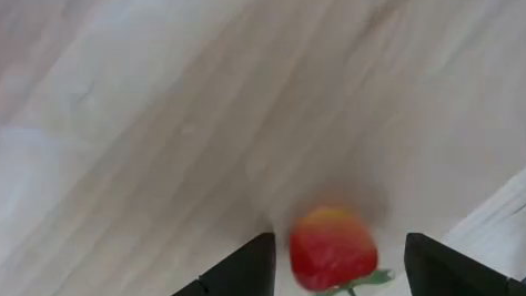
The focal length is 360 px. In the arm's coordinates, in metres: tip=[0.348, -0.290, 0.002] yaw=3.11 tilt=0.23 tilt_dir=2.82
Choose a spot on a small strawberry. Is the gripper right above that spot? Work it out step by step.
Small strawberry: pixel (332, 249)
Spot straight below the gripper: (343, 252)
Gap right in the picture: about -0.004 m
Gap up in the picture: about 0.003 m
Picture right, in the arm's axes = (cos(yaw), sin(yaw)) = (cos(3.11), sin(3.11)) = (-1.000, 0.032)
Picture up, in the arm's axes = (-sin(yaw), cos(yaw)) = (-0.032, -1.000)
Move = gap right * picture right + gap up * picture up = -0.004 * (-1.000, 0.032) + 0.003 * (-0.032, -1.000) = (0.004, -0.003) m
New position = tip + move = (0.348, -0.290) + (0.004, -0.003) = (0.352, -0.293) m
Length of the move = sqrt(0.004^2 + (-0.003)^2) = 0.005 m
Lined up (within 0.02 m)? 0.005 < 0.02, so yes
